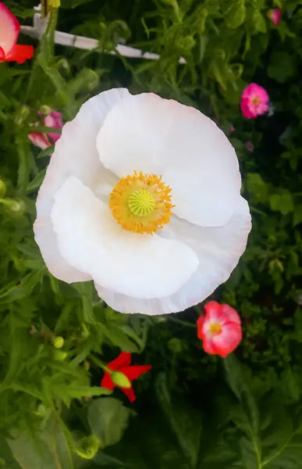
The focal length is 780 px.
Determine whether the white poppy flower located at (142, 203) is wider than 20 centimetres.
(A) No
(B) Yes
A
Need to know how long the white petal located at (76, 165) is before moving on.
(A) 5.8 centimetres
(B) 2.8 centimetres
A
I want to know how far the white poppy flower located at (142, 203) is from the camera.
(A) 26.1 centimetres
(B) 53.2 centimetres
A
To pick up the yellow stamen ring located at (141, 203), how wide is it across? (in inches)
0.8 inches
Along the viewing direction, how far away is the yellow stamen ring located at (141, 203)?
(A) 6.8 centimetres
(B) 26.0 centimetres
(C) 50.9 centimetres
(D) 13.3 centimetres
B
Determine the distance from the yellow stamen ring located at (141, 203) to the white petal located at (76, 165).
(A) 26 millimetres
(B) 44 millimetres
A
